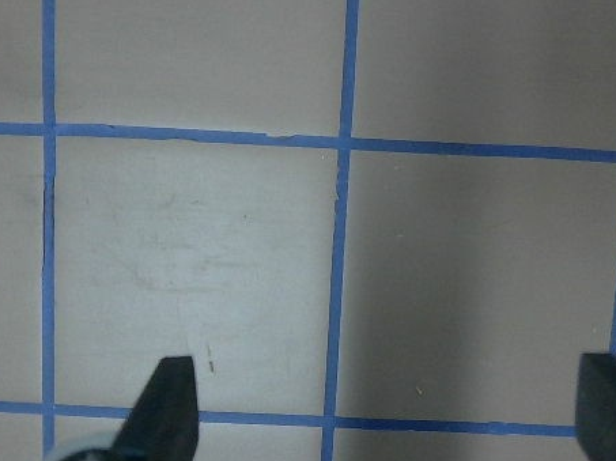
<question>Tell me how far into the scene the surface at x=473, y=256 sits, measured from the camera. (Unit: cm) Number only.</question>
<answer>52.1</answer>
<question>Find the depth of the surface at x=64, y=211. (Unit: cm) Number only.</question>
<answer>52.8</answer>
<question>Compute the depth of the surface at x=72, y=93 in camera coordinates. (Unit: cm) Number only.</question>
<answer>51.3</answer>
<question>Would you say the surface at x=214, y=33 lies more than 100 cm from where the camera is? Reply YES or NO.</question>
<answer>NO</answer>
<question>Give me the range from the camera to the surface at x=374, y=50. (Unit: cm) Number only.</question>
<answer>49.8</answer>
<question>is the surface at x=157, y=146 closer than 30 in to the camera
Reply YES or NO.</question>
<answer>YES</answer>
